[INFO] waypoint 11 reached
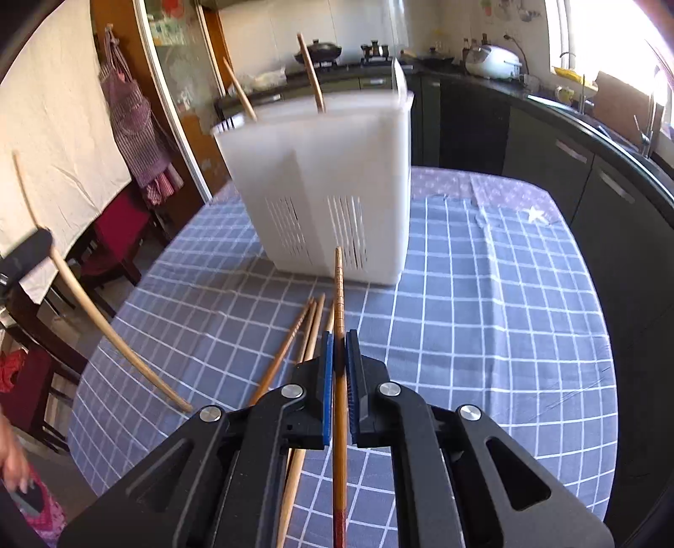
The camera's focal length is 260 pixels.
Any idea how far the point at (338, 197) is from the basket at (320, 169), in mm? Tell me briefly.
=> approx 24 millimetres
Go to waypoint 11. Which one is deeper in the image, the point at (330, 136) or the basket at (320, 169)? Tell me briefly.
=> The basket at (320, 169), it's more distant.
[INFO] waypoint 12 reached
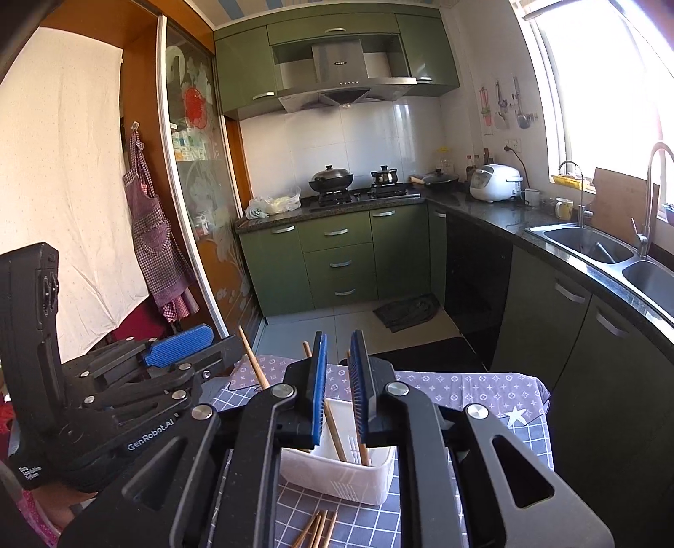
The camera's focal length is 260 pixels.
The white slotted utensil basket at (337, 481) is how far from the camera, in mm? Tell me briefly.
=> I'd say 191 millimetres.
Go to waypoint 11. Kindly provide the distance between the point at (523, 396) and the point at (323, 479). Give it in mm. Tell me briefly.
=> That's roughly 158 millimetres.
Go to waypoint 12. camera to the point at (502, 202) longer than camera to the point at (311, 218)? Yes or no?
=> No
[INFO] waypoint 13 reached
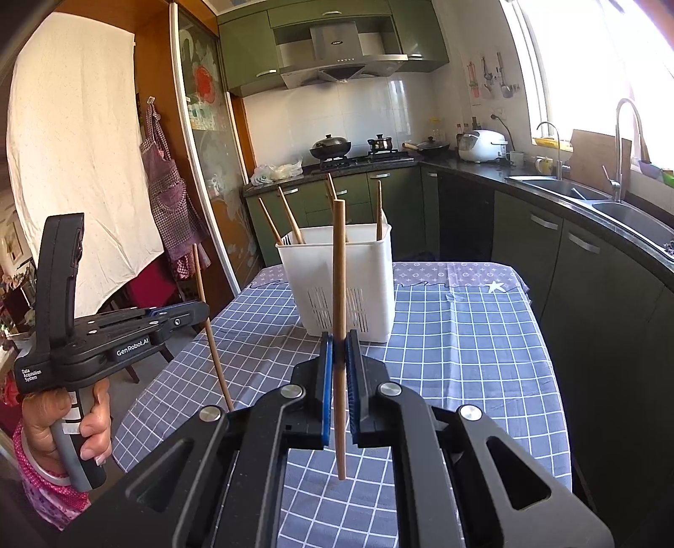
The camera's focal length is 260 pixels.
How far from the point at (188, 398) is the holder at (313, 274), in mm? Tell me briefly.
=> Around 267 millimetres, point to point.
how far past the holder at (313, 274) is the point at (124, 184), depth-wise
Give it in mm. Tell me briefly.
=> Just about 521 millimetres.
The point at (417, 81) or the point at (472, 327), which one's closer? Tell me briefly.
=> The point at (472, 327) sits closer.
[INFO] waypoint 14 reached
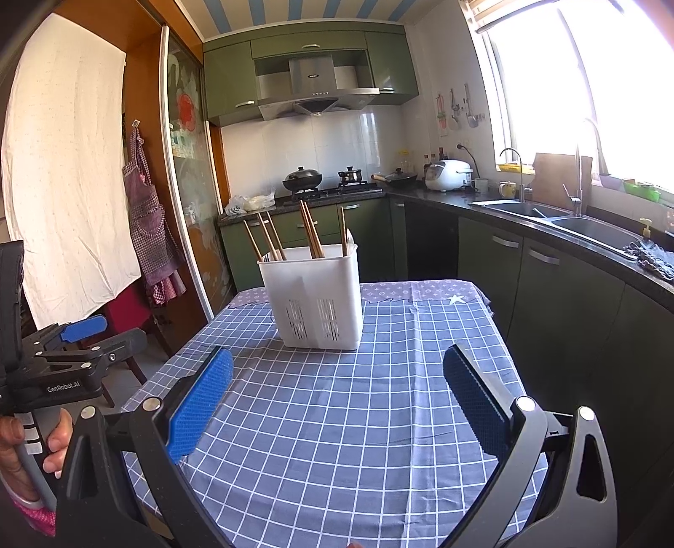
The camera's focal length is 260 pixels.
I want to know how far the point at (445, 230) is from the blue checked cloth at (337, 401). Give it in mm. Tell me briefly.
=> About 1089 millimetres apart.
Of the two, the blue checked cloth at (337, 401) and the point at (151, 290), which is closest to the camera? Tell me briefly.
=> The nearer one is the blue checked cloth at (337, 401).
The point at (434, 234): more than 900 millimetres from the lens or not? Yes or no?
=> Yes
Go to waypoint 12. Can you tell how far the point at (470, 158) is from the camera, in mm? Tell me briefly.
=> It's 1532 millimetres away.
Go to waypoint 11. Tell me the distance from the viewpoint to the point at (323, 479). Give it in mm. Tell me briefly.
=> 136 millimetres, roughly.
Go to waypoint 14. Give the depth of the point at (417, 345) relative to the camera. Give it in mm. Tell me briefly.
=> About 380 millimetres.
